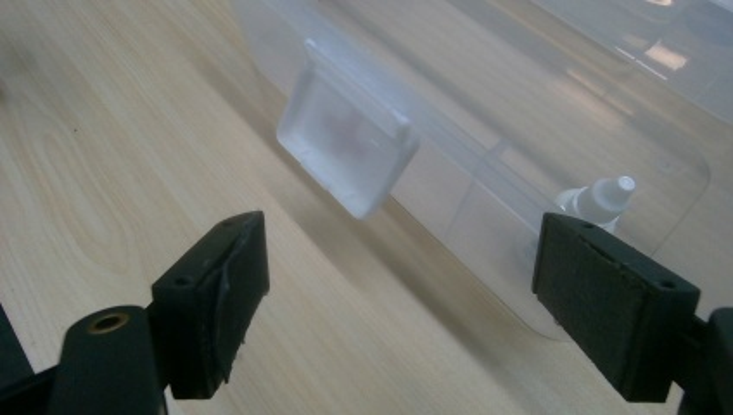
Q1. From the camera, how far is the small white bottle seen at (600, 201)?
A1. The camera is 0.152 m from the small white bottle seen at (600, 201).

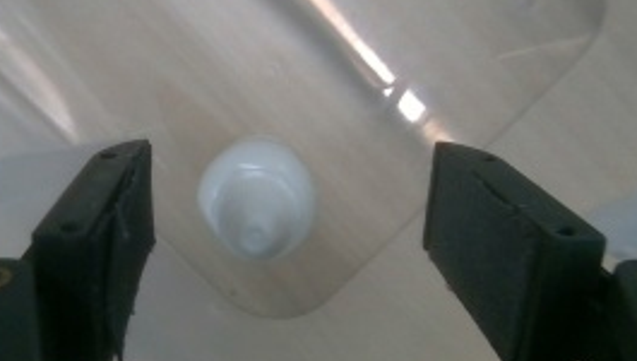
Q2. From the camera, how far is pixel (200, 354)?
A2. The camera is 0.192 m from pixel (200, 354).

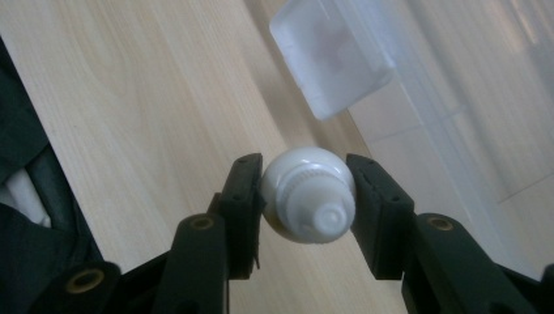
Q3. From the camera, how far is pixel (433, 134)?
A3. The camera is 0.227 m from pixel (433, 134).

